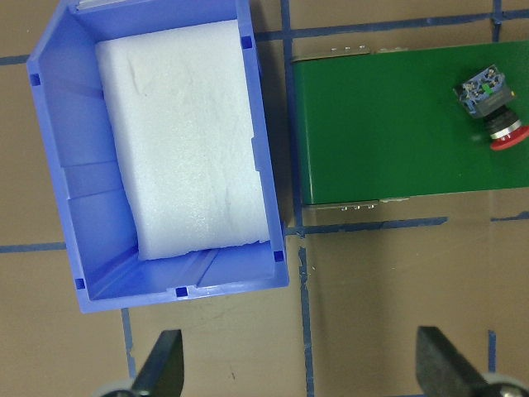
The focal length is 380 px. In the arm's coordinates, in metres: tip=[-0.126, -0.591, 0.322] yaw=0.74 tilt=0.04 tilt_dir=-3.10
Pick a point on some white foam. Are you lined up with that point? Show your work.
White foam: pixel (175, 88)
Spot straight below the gripper: (286, 222)
Offset right in the image ≈ -0.123 m
Offset up in the image ≈ 0.163 m
Image right, in the arm's axes = (cos(yaw), sin(yaw)) = (cos(0.74), sin(0.74)) = (0.738, 0.674)
Image up, in the arm's axes = (-sin(yaw), cos(yaw)) = (-0.674, 0.738)
Move = offset right × image right + offset up × image up = -0.123 × (0.738, 0.674) + 0.163 × (-0.674, 0.738) = (-0.201, 0.037) m
Goal = tip + move = (-0.126, -0.591) + (-0.201, 0.037) = (-0.327, -0.554) m
Length of the move = √((-0.201)² + 0.037²) = 0.204 m
Lined up (within 0.02 m)? 0.204 ≥ 0.02, so no
